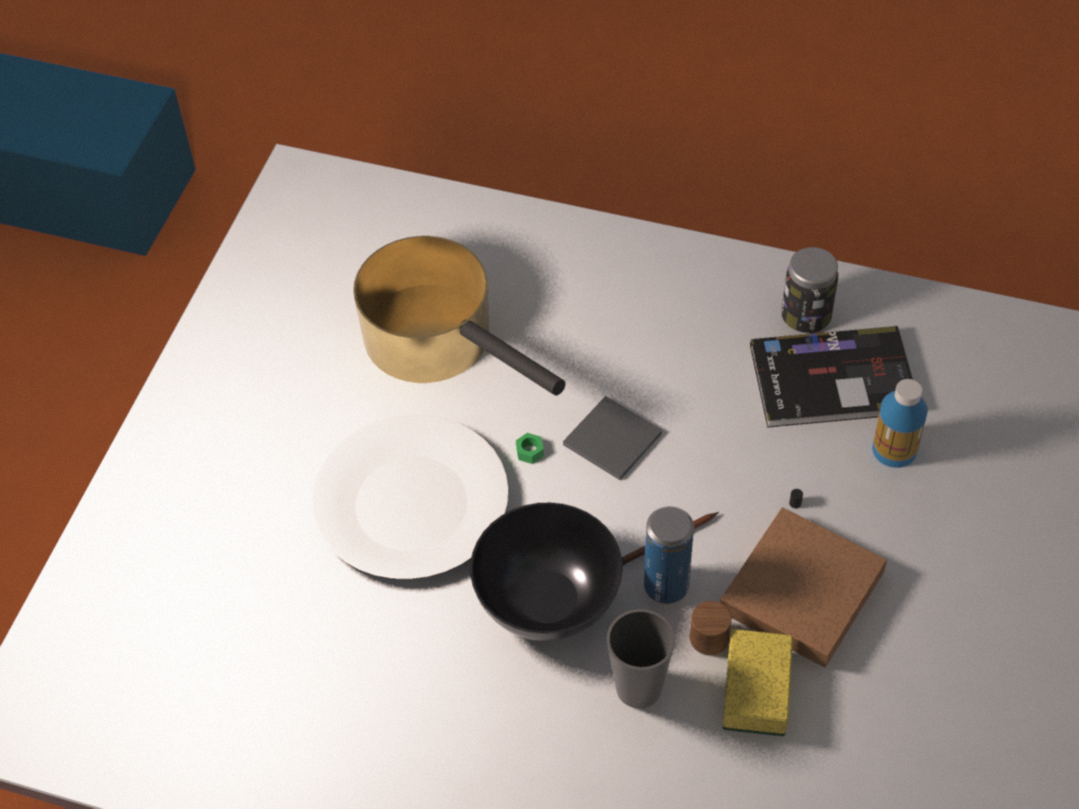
1. the nut near [530, 441] or the point at [1074, 289] nearer to camera
the nut near [530, 441]
2. Depth check: which is nearer the camera, the point at [935, 73] or the box near [804, 585]?
the box near [804, 585]
3. quick q: the bottle near [900, 425] under 0.9 meters from the cam? True or false?
false
4. Which is the more faraway one, the sponge near [758, 682] or the point at [875, 257]?
the point at [875, 257]
5. Quick one: depth of the point at [815, 301]?
about 2.21 meters
6. depth of the point at [260, 414]
about 2.21 meters
